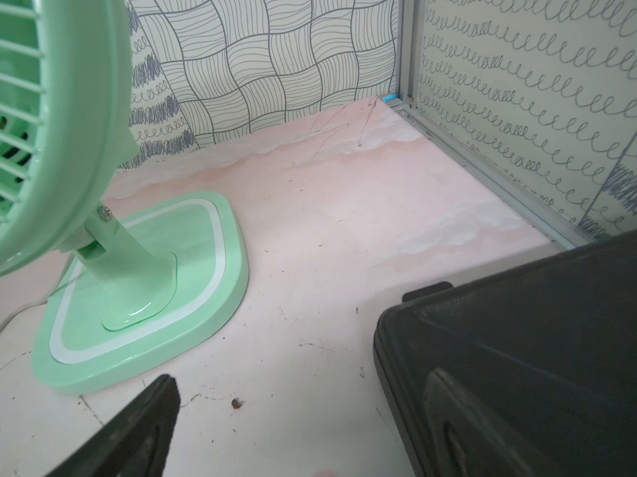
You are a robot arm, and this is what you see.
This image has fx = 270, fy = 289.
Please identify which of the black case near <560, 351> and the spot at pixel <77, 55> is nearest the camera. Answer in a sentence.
When the black case near <560, 351> and the spot at pixel <77, 55> are compared by distance to the camera, the closer is the spot at pixel <77, 55>.
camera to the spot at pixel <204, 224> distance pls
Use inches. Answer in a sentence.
The range from the camera to the spot at pixel <204, 224> is 10.9 in.
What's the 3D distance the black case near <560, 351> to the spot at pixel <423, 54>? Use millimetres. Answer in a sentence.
As the crow flies, the black case near <560, 351> to the spot at pixel <423, 54> is 481 mm.
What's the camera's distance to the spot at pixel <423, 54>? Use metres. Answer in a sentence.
The spot at pixel <423, 54> appears at a camera distance of 0.460 m.
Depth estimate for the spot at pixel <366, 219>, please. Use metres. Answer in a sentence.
The spot at pixel <366, 219> has a depth from the camera of 0.282 m.
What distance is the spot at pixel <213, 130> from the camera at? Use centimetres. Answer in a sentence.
Along the camera's viewing axis, the spot at pixel <213, 130> is 47.2 cm out.
